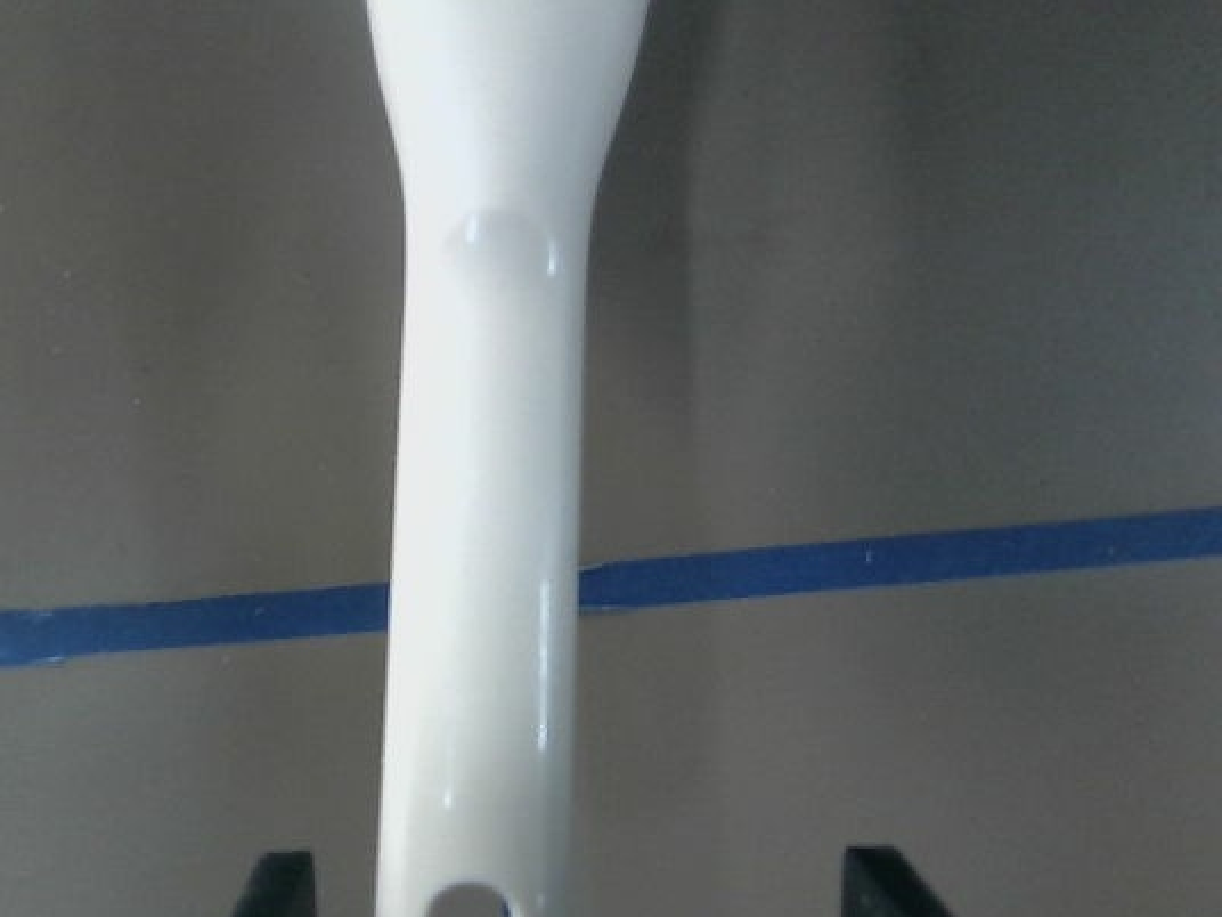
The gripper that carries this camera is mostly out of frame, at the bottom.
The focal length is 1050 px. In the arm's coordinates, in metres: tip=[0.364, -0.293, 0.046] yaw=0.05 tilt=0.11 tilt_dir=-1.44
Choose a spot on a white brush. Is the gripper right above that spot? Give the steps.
White brush: at (479, 530)
Going straight down, the gripper lands at: (577, 895)
Gap right in the image: about -0.014 m
Gap up in the image: about 0.061 m
Image right, in the arm's axes = (cos(yaw), sin(yaw)) = (cos(0.05), sin(0.05)) = (0.999, 0.050)
Image up, in the arm's axes = (-sin(yaw), cos(yaw)) = (-0.050, 0.999)
Move = gap right * image right + gap up * image up = -0.014 * (0.999, 0.050) + 0.061 * (-0.050, 0.999) = (-0.017, 0.060) m
Target = tip + move = (0.364, -0.293) + (-0.017, 0.060) = (0.347, -0.233) m
Distance to move = sqrt((-0.017)^2 + 0.060^2) = 0.062 m
Lined up (within 0.02 m)? 0.062 >= 0.02, so no
